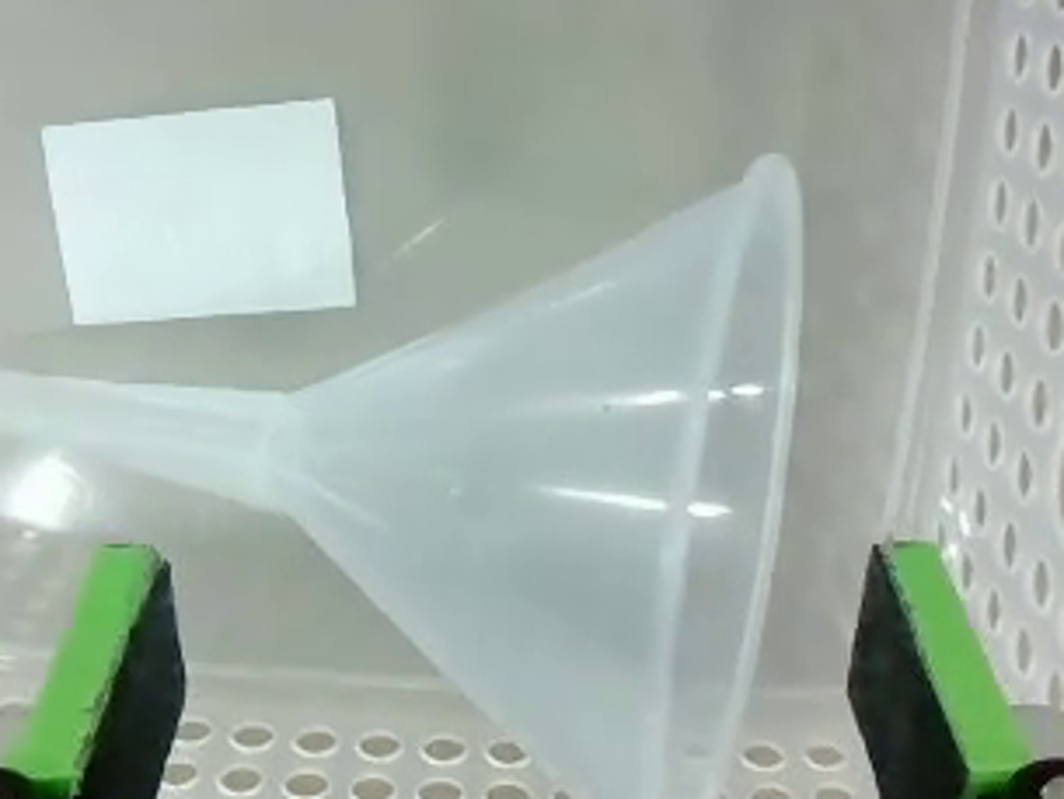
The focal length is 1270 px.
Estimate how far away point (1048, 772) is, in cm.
10.0
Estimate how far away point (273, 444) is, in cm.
22.3
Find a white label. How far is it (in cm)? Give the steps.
Location: (193, 214)
Edge pixels: (189, 114), (208, 315)
Span in the image = sqrt((208 - 189)^2 + (315 - 114)^2) = 202 px
Physical span: about 3.5 cm
Distance = focal length * physical span / span in the image = 1270 * 3.5 / 202 = 22.0 cm
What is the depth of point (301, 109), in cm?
20.5
